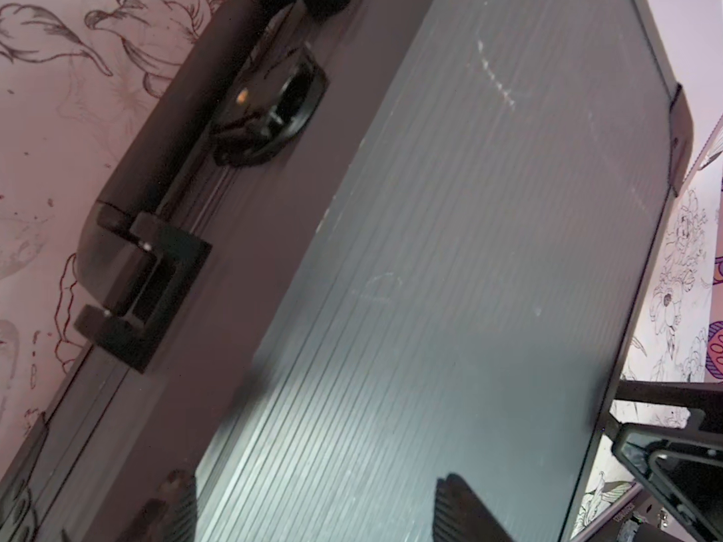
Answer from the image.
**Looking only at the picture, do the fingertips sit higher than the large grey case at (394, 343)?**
No.

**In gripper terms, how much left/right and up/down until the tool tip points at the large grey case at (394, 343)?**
Depth aside, aligning with the large grey case needs a move of 2.2 cm to the right and 0.6 cm up.

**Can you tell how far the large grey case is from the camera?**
Looking through the camera, the large grey case is about 13.0 cm away.

